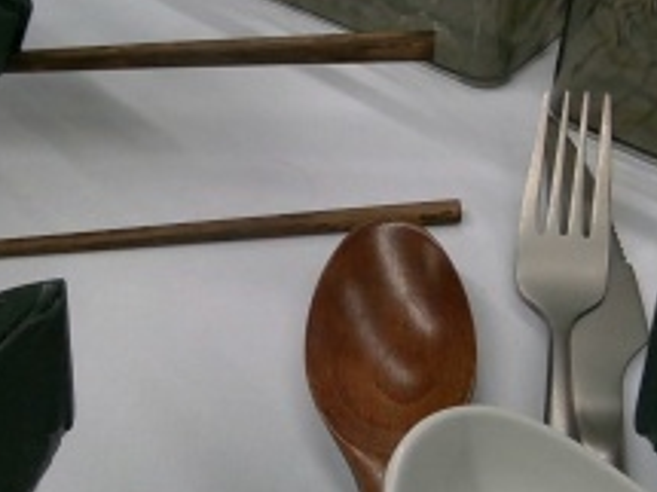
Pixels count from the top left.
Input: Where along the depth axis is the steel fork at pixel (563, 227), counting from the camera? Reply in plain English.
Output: Depth: 0.191 m.
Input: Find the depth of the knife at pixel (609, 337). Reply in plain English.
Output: It's 0.166 m away.
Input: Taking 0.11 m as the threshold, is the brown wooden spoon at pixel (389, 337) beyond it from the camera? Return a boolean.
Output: True
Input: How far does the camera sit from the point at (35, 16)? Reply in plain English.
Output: The point at (35, 16) sits about 0.316 m away.
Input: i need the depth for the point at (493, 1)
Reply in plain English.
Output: About 0.223 m from the camera.
